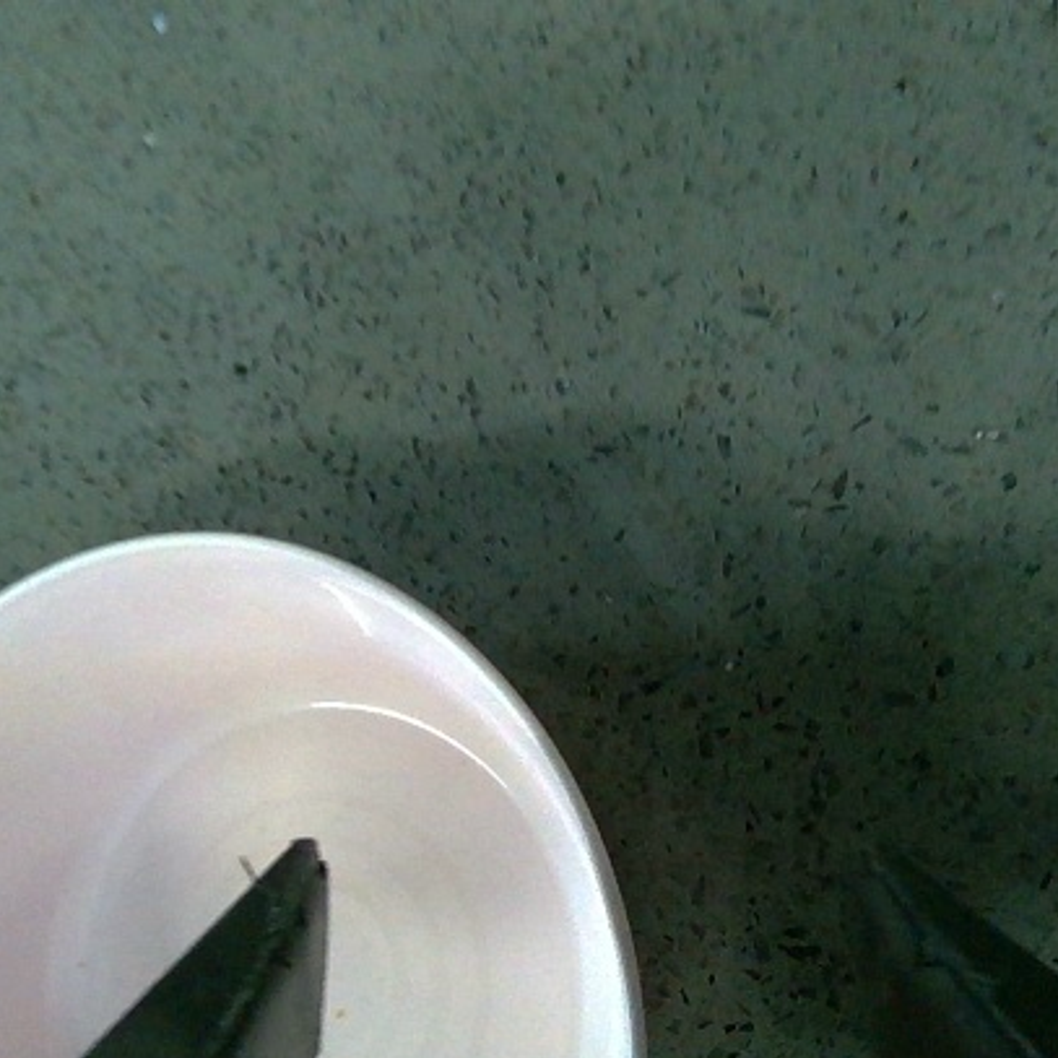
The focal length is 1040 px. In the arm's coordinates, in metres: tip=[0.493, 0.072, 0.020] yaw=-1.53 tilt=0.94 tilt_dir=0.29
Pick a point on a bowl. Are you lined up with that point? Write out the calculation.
Bowl: at (58, 859)
Where the gripper would land, going straight down: (597, 880)
Offset right in the picture ≈ -0.094 m
Offset up in the picture ≈ 0.010 m
Picture right, in the arm's axes = (cos(yaw), sin(yaw)) = (cos(-1.53), sin(-1.53)) = (0.041, -0.999)
Picture up, in the arm's axes = (-sin(yaw), cos(yaw)) = (0.999, 0.041)
Move = offset right * picture right + offset up * picture up = -0.094 * (0.041, -0.999) + 0.010 * (0.999, 0.041) = (0.006, 0.094) m
Goal = tip + move = (0.493, 0.072) + (0.006, 0.094) = (0.499, 0.166) m
Length of the move = sqrt(0.006^2 + 0.094^2) = 0.094 m
Lined up (within 0.02 m)? 0.094 >= 0.02, so no
